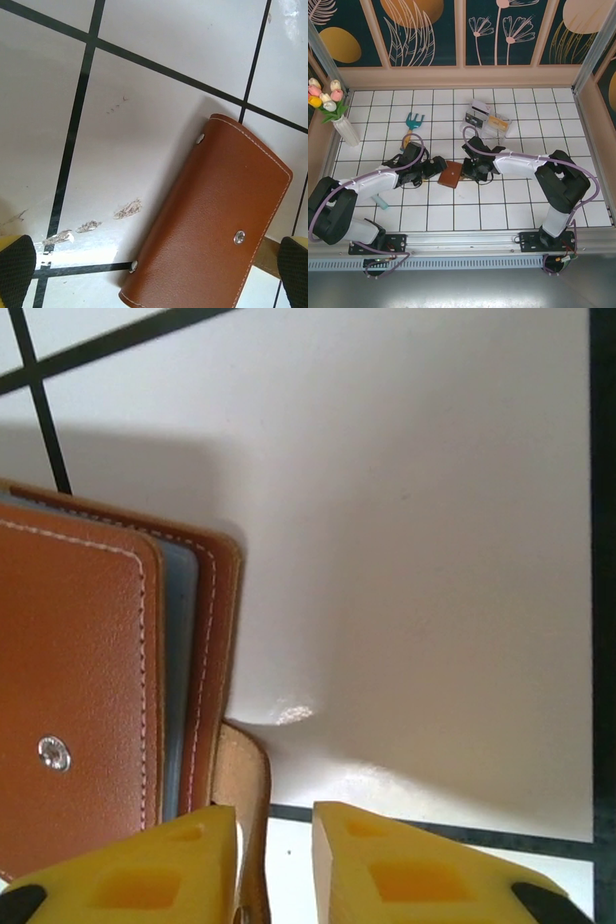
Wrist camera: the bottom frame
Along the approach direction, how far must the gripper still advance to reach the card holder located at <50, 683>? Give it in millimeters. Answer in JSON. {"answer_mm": 23}
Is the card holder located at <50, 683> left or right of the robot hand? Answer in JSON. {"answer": "left"}
